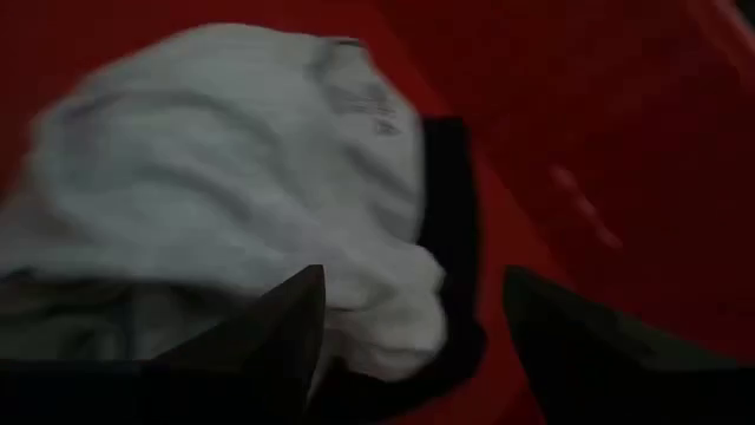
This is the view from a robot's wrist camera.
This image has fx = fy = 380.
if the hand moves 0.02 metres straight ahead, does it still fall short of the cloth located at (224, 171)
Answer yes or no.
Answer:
yes
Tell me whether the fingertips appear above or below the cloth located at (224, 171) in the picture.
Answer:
below
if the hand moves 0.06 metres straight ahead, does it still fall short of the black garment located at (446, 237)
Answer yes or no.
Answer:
yes
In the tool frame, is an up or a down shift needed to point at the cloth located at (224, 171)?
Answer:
up
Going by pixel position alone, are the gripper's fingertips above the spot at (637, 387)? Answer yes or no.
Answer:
yes
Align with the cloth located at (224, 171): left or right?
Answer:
left
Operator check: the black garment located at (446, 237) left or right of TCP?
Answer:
right
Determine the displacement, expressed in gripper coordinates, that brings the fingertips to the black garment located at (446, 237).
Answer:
0.036 metres to the right, 0.052 metres down, 0.145 metres forward
